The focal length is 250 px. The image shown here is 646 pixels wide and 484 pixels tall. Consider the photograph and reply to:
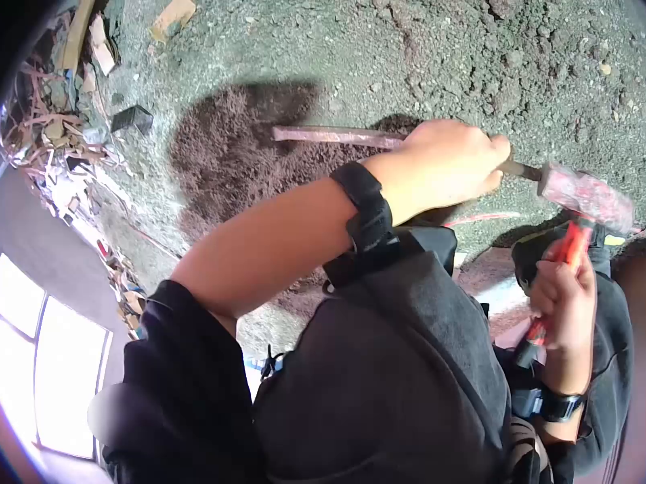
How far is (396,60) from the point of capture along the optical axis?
0.669ft

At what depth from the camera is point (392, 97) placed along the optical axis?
0.235m

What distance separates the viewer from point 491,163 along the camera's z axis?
0.538 ft

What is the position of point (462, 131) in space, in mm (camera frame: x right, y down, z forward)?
(110, -91, 163)

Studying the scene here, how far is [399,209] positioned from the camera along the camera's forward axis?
6.78 inches

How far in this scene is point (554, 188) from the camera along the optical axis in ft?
0.439

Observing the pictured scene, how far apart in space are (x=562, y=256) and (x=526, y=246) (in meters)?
0.279

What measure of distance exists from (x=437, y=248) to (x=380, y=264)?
110mm

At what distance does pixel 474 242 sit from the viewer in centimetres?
43.5

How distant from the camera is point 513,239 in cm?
37.8

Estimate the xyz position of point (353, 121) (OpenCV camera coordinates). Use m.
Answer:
(0.033, -0.146, 0.272)

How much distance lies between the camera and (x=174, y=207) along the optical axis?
1.538 feet

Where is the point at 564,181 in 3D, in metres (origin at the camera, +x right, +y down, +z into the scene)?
(0.196, -0.053, 0.126)

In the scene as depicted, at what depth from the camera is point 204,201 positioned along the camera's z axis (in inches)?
17.65
